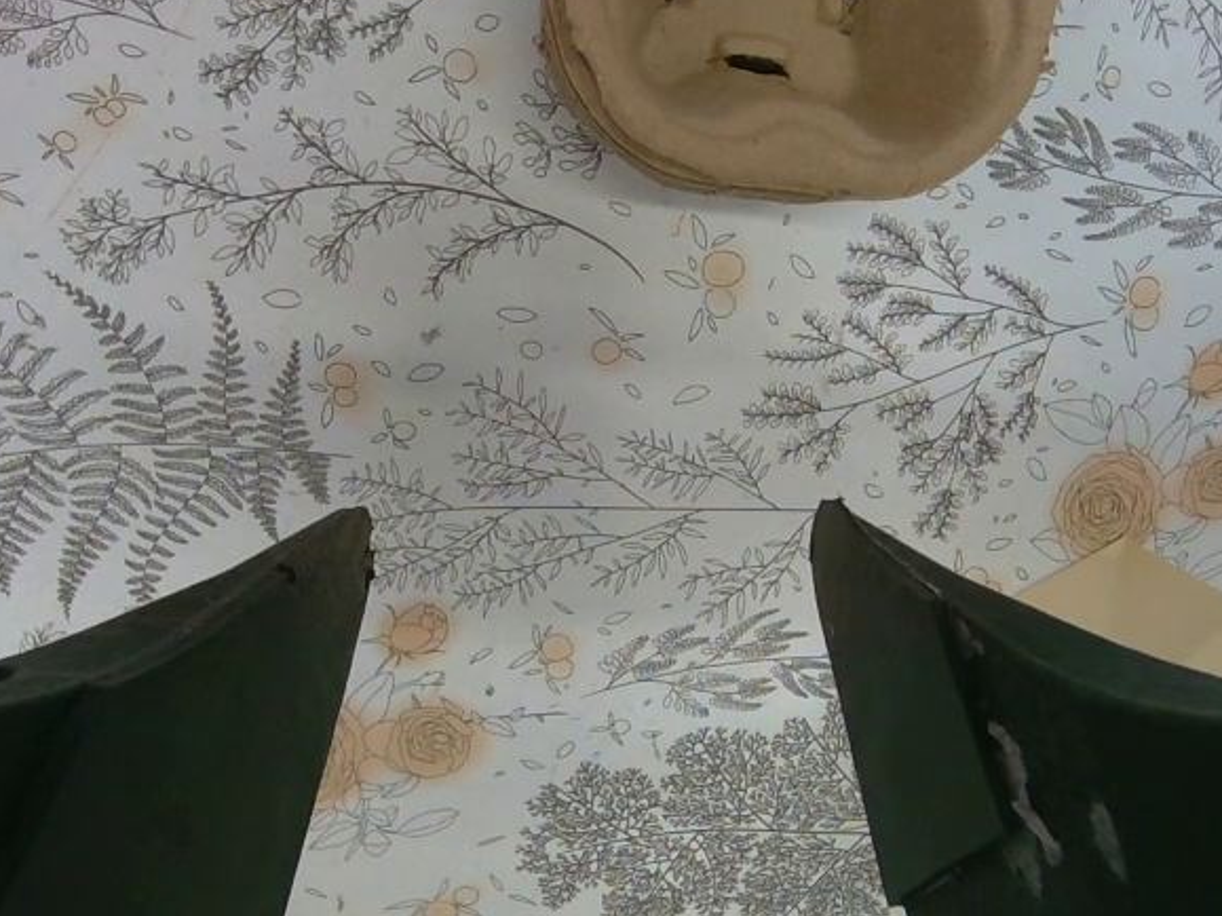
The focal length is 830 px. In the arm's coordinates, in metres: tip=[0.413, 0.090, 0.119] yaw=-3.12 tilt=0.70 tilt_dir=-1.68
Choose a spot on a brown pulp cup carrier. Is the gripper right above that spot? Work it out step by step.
Brown pulp cup carrier: pixel (758, 51)
Where the gripper would land: (559, 421)
Error right in the image: about 0.047 m
Error up in the image: about 0.098 m
Image right, in the arm's axes = (cos(yaw), sin(yaw)) = (cos(-3.12), sin(-3.12)) = (-1.000, -0.022)
Image up, in the arm's axes = (-sin(yaw), cos(yaw)) = (0.022, -1.000)
Move = error right * image right + error up * image up = 0.047 * (-1.000, -0.022) + 0.098 * (0.022, -1.000) = (-0.045, -0.099) m
Target = tip + move = (0.413, 0.090) + (-0.045, -0.099) = (0.368, -0.009) m
Length of the move = sqrt((-0.045)^2 + (-0.099)^2) = 0.109 m
Lined up (within 0.02 m)? 0.109 >= 0.02, so no
